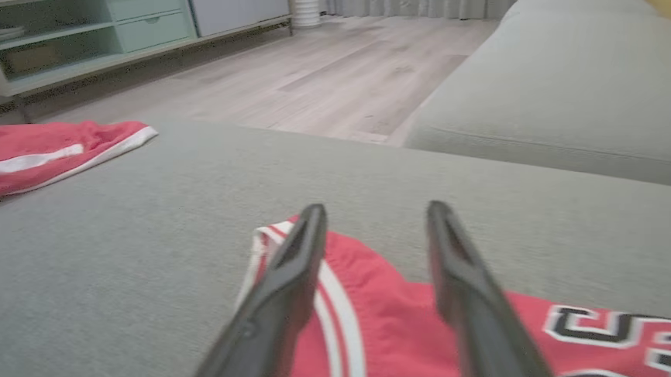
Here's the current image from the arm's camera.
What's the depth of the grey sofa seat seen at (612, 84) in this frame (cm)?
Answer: approx. 54.9 cm
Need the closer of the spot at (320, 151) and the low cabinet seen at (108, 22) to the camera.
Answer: the spot at (320, 151)
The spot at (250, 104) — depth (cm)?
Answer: approx. 173.9 cm
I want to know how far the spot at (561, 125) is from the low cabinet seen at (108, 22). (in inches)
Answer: approx. 83.5 in
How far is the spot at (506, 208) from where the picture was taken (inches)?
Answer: approx. 11.2 in
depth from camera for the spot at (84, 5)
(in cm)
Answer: approx. 191.0 cm
